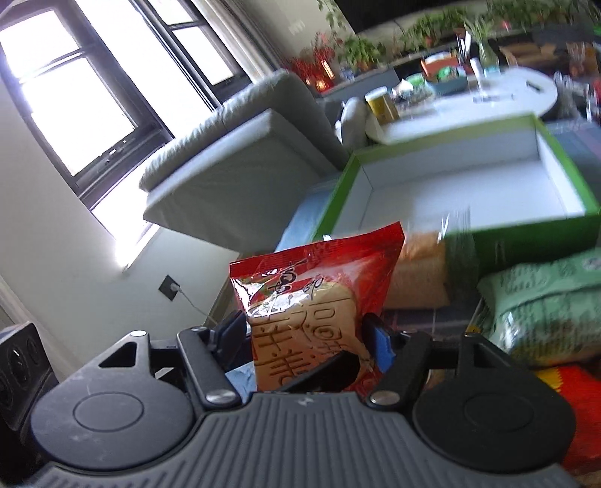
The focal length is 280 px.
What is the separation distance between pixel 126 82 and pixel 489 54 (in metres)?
1.728

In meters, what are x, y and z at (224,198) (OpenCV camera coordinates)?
(-0.202, -0.133, 0.683)

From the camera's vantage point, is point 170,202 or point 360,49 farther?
point 360,49

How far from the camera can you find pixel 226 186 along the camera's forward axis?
2.091 feet

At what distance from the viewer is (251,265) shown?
151mm

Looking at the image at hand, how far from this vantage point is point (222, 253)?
1.416 m

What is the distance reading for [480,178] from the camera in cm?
30.4

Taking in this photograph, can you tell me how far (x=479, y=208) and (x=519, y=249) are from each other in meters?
0.122

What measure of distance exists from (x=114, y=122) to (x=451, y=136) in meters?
1.460

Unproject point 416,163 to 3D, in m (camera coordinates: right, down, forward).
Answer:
(0.160, -0.123, 0.360)

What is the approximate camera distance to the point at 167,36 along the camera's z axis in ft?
4.353

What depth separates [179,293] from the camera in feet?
3.691

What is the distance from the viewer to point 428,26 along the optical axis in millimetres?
1481

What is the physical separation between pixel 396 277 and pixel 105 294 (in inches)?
40.88

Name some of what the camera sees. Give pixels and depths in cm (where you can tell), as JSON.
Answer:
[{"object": "open green box", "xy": [526, 240], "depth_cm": 16.0}, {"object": "green snack bag", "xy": [544, 300]}, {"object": "wrapped bread loaf", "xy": [420, 270], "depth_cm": 19.2}]

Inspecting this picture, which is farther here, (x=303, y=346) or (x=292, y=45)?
(x=292, y=45)

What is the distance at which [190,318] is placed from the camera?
44.79 inches

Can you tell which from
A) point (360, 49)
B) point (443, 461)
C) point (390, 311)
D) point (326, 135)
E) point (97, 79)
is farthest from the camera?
point (360, 49)
